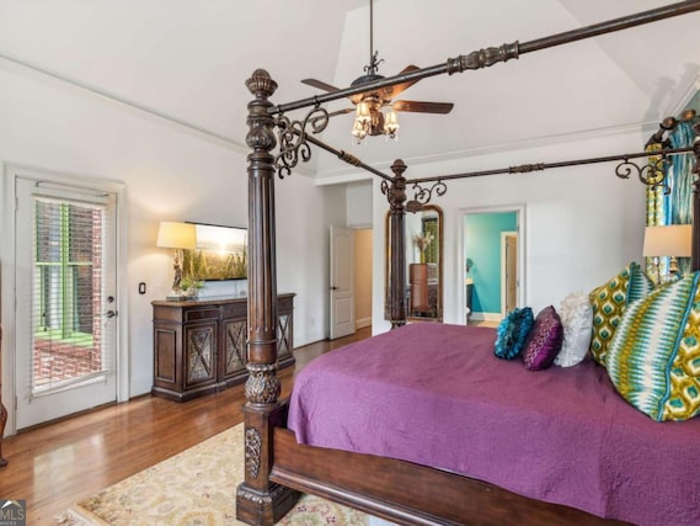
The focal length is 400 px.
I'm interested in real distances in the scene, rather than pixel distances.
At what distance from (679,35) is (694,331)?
8.93 ft

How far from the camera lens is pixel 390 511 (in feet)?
5.67

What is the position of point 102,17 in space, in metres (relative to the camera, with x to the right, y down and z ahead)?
(-1.94, -1.92, 3.06)

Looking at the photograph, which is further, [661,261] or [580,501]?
[661,261]

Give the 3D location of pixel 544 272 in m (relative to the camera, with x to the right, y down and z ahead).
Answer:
(2.33, 0.12, 4.82)

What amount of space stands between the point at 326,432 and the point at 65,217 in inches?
118

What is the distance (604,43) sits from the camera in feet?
12.4

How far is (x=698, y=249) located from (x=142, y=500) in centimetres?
367

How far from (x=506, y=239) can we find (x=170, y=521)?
7.91m

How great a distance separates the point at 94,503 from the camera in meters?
2.13

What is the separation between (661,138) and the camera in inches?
144

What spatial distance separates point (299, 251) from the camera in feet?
20.0

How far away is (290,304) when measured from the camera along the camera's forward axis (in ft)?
17.2

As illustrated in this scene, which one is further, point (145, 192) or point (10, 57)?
point (145, 192)

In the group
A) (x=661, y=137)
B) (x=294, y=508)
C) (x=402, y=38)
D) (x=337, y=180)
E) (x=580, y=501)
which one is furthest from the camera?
(x=337, y=180)

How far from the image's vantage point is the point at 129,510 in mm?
2078

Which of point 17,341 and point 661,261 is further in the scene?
point 661,261

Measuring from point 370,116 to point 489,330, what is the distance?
1811 mm

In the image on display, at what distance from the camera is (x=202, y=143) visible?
14.9ft

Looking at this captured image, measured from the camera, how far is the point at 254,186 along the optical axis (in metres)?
1.97

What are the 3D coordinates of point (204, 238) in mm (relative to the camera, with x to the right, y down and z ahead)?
(-1647, -279, 4454)

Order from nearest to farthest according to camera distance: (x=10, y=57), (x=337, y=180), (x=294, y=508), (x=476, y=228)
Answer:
(x=294, y=508) < (x=10, y=57) < (x=337, y=180) < (x=476, y=228)

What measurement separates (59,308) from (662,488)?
156 inches
